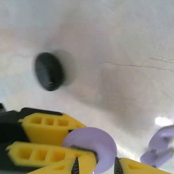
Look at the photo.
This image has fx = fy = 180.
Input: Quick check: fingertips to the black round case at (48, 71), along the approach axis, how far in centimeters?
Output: 13 cm or so.
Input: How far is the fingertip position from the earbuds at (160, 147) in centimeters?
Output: Close to 7 cm.
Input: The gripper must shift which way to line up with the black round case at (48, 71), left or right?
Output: The answer is left.
